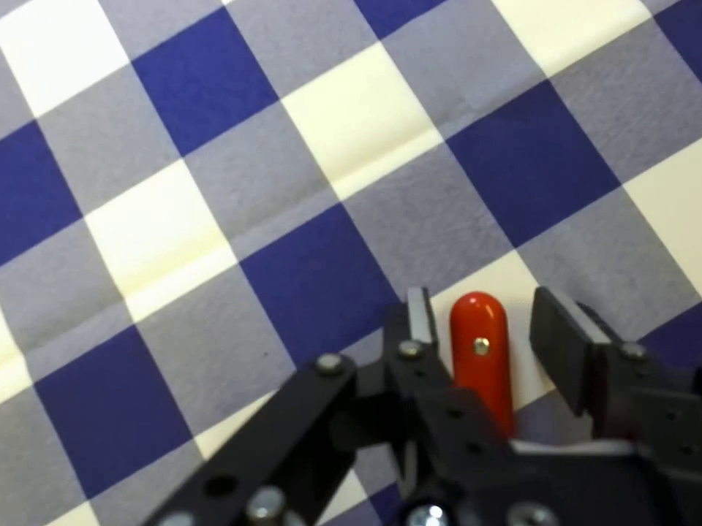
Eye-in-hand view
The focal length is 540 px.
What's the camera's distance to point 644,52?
175 mm.
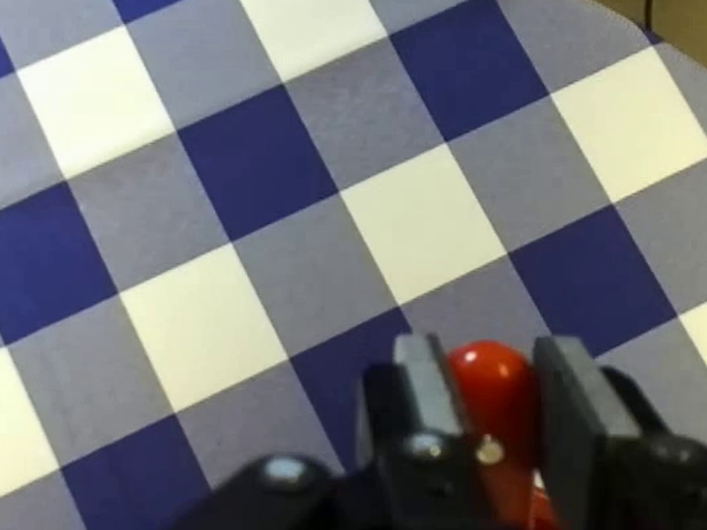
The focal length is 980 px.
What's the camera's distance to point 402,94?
344 mm.
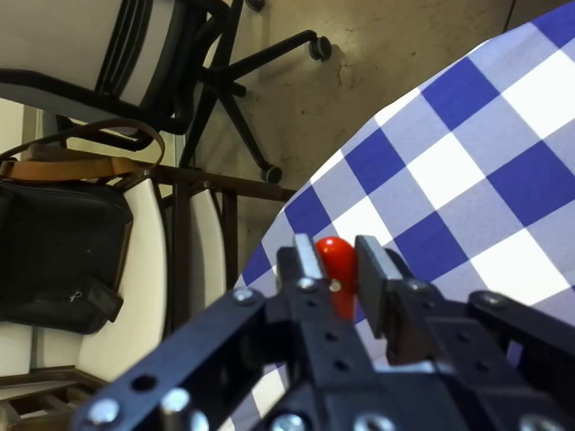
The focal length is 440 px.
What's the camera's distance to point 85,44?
956 mm.
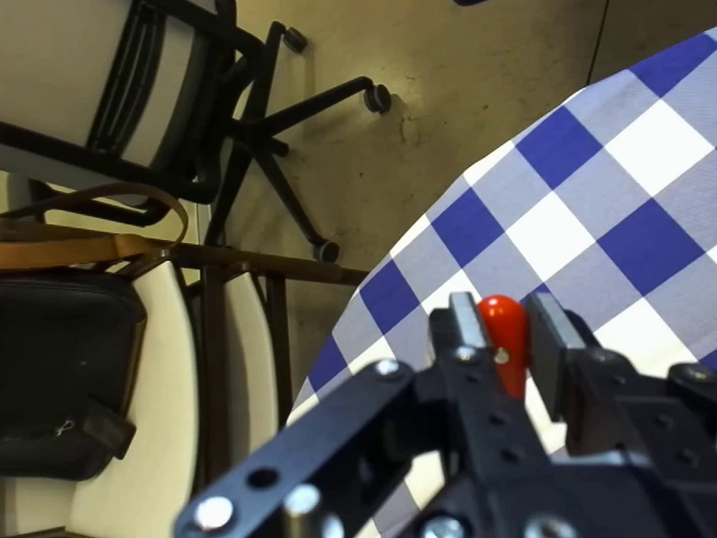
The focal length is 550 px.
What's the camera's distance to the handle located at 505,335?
159 mm.
